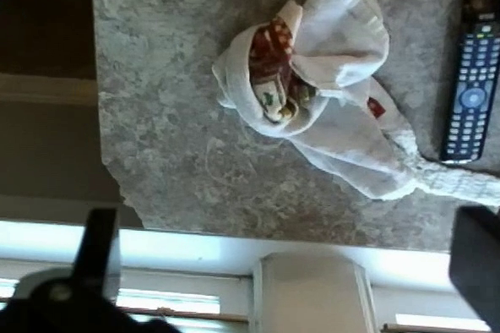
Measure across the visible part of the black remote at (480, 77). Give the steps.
Physical size ≈ 4.9 cm
Endpoints: (453, 73), (498, 80)
Apparent size = sqrt((498 - 453)^2 + (80 - 73)^2) = 46 px
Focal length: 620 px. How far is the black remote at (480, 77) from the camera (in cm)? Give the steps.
Distance from the camera = focal length * physical size / apparent size = 620 * 4.9 / 46 = 66.0 cm
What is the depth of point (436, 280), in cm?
96.8
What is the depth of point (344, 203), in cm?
84.0
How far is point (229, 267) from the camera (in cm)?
103.2
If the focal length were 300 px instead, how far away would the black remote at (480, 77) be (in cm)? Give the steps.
Distance from the camera = focal length * physical size / apparent size = 300 * 4.9 / 46 = 32.0 cm
